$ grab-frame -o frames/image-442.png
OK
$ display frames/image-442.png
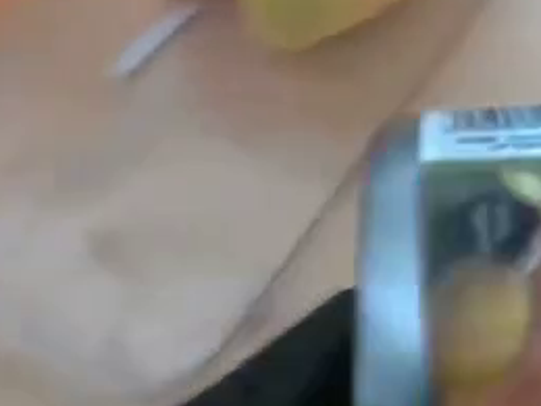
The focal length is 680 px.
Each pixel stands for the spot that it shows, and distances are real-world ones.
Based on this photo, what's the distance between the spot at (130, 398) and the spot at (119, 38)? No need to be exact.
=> Roughly 14 cm.
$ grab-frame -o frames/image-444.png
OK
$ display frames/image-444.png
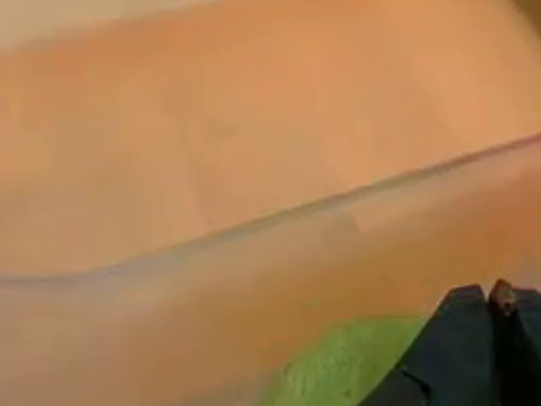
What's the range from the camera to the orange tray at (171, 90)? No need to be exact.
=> Roughly 28 cm.
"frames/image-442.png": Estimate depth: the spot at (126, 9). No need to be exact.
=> Roughly 27 cm.
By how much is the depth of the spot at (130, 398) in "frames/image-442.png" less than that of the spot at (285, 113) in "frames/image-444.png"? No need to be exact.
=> 11 cm.
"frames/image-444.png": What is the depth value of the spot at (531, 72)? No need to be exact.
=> Roughly 26 cm.
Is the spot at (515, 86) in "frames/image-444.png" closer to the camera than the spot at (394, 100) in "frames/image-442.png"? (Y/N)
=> N.
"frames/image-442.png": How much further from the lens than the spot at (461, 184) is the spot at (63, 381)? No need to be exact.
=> Roughly 9 cm.
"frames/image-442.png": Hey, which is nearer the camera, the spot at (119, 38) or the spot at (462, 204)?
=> The spot at (462, 204).
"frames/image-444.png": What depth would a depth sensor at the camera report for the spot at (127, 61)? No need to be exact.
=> Roughly 29 cm.
